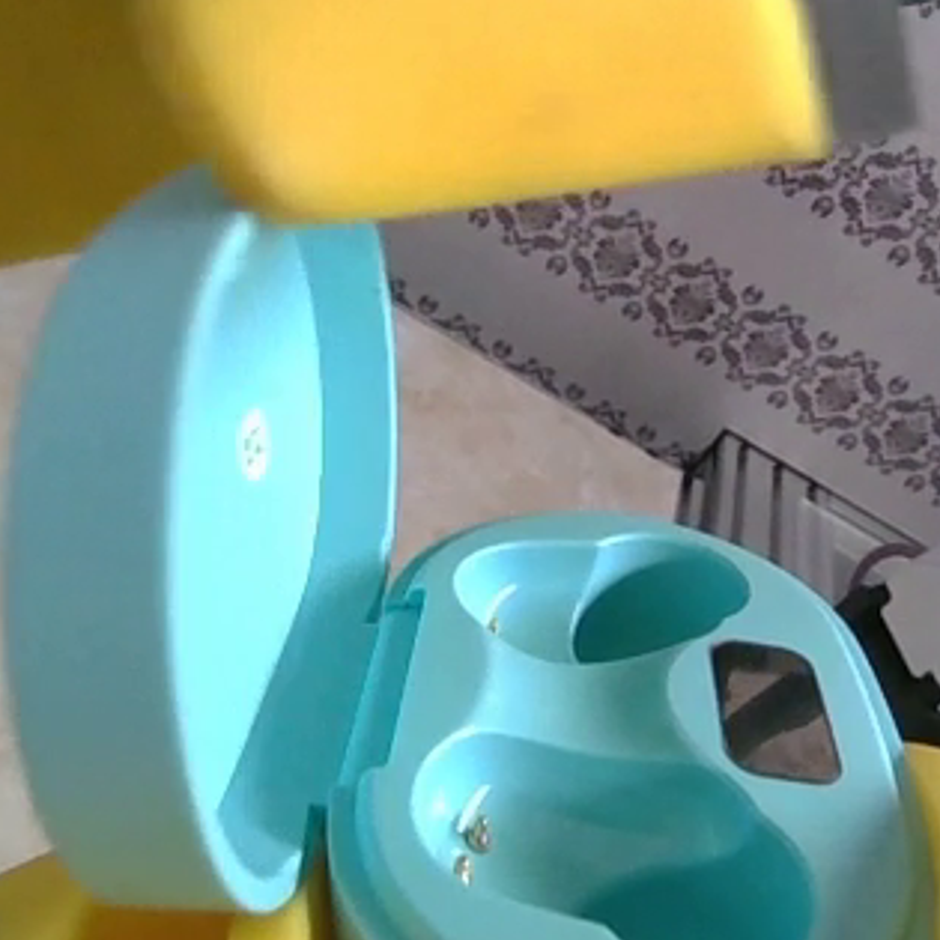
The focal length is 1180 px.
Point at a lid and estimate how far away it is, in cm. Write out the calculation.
Position in the image: (186, 744)
Edges: (174, 904), (218, 192)
Span in the image = √((218 - 174)² + (904 - 192)²) = 713 px
Real span ≈ 3.9 cm
Distance from the camera = focal length × real span / span in the image = 1180 × 3.9 / 713 = 6.5 cm
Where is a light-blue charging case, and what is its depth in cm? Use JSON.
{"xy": [586, 863], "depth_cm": 7.4}
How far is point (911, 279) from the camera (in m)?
0.76
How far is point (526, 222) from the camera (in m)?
0.77
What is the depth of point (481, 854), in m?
0.07
